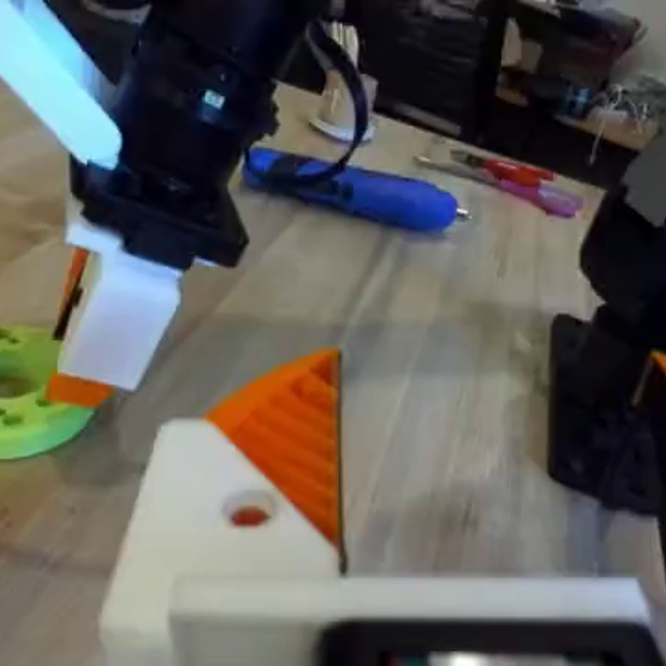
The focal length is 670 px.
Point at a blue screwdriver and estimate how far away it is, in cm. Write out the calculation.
Position in the image: (402, 202)
Edge pixels: (350, 214), (360, 168)
Span in pixels = √((360 − 350)² + (214 − 168)²) = 47 px
Actual span ≈ 4.3 cm
Depth = focal length × actual span / span in pixels = 670 × 4.3 / 47 = 61.3 cm
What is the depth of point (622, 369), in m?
0.427
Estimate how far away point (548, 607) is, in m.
0.085
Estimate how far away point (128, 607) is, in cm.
9.2
